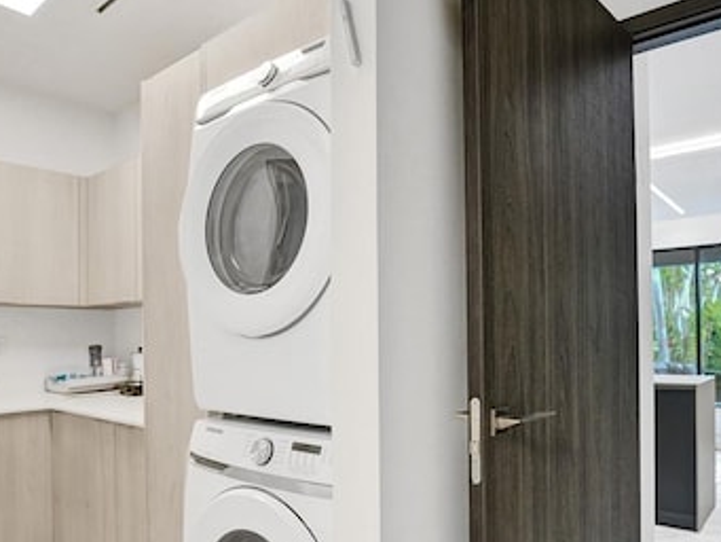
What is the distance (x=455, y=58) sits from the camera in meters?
1.50

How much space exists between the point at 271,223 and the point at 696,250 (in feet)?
26.8

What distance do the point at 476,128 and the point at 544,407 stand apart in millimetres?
603

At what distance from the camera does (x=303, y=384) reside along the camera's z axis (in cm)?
154

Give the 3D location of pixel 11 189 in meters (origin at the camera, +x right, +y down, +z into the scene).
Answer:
(-1.66, -0.38, 3.28)

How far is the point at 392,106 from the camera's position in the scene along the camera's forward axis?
131 centimetres

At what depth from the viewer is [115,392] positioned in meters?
3.54

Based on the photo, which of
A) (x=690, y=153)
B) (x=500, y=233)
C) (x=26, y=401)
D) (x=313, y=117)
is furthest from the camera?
(x=690, y=153)

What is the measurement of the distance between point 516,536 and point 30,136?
3.41 m

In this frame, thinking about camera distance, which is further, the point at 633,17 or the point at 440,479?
the point at 633,17

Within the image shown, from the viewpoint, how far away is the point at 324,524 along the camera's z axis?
1400 millimetres

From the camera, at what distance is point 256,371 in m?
1.65

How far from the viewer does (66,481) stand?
2.92m

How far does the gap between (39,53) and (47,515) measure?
2.15 meters

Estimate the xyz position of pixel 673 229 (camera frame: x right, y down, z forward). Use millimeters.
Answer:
(4074, -520, 8678)

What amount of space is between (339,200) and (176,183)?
1.04m

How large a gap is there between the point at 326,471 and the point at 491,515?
1.23 feet

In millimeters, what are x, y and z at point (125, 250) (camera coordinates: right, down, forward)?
(-1114, -87, 3230)

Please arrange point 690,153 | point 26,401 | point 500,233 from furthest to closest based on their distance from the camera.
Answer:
point 690,153 > point 26,401 > point 500,233

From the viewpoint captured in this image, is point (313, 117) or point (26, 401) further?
point (26, 401)

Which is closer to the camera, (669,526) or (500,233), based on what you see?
(500,233)

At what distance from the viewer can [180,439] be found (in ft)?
6.87

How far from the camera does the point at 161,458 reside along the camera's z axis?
7.10 ft
